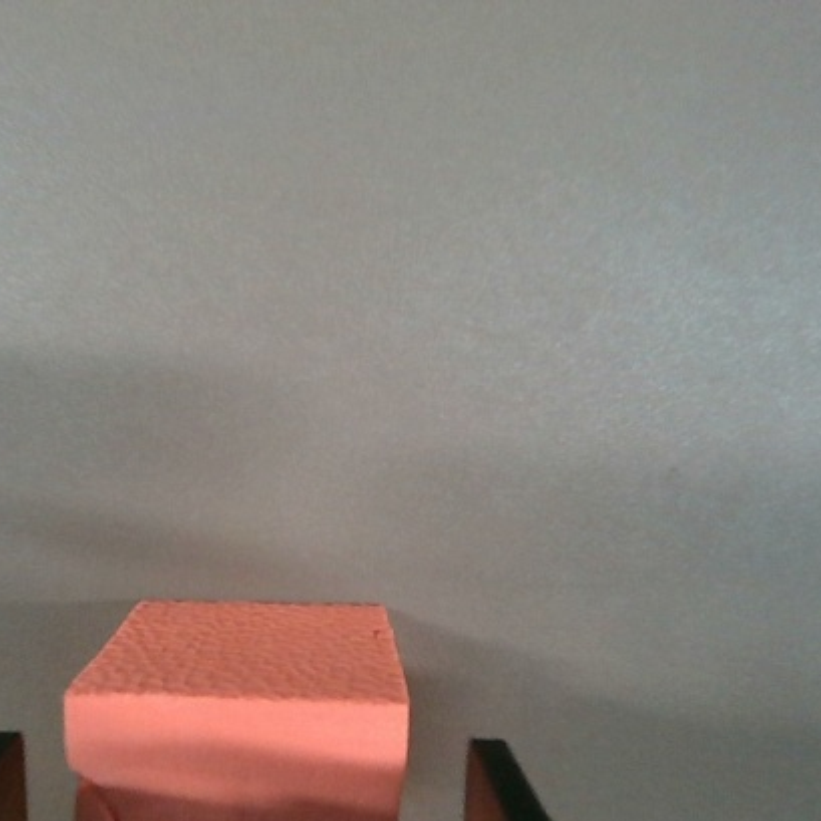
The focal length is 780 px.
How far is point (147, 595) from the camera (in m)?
0.184
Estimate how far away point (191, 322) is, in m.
0.175
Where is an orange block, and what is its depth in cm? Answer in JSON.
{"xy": [237, 731], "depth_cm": 13.0}
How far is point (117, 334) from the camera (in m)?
0.176
